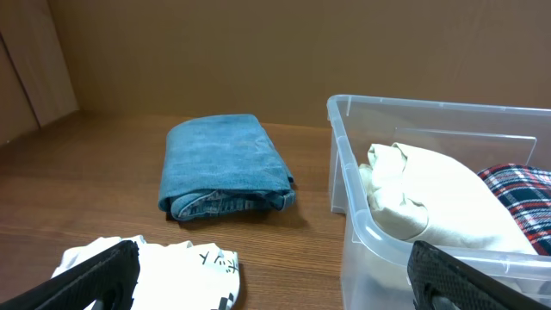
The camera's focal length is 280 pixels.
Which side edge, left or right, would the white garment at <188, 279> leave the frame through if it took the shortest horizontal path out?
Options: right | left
left
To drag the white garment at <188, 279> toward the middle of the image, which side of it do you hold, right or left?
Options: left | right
right
